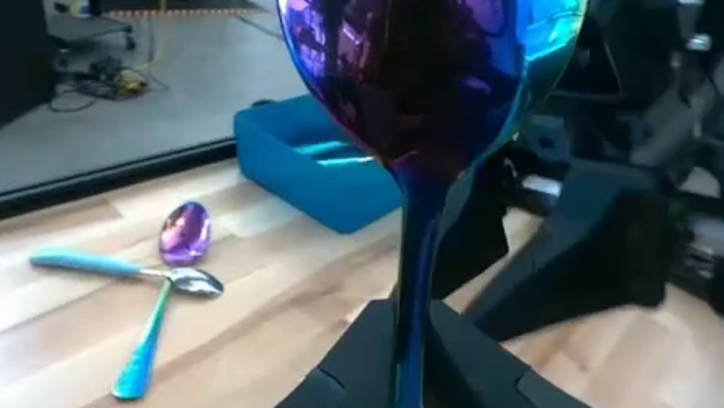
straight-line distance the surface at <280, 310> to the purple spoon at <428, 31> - 0.379m
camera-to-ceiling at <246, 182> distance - not found
